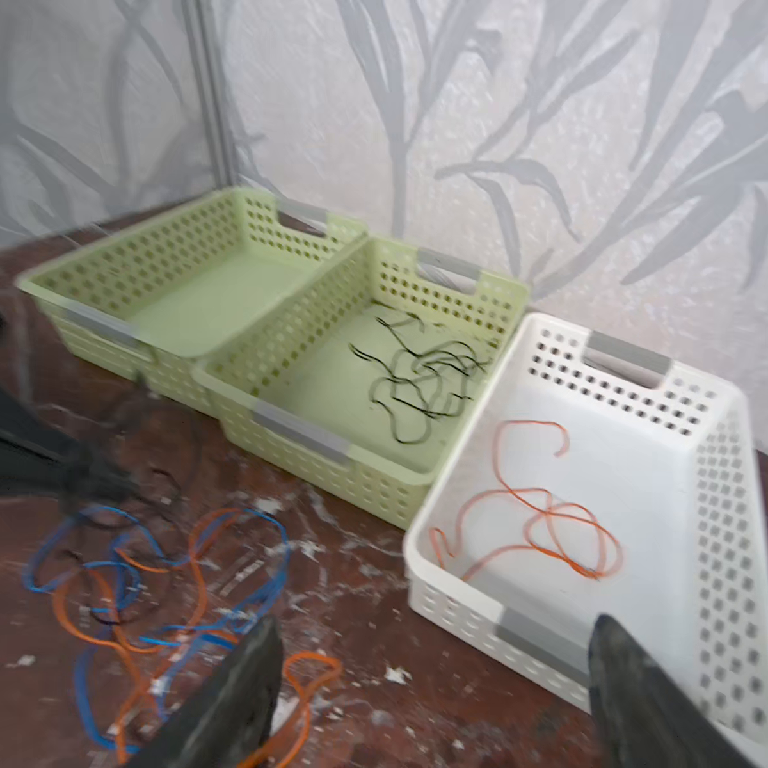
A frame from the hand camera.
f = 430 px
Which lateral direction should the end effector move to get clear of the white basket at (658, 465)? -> left
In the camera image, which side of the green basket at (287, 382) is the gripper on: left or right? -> right
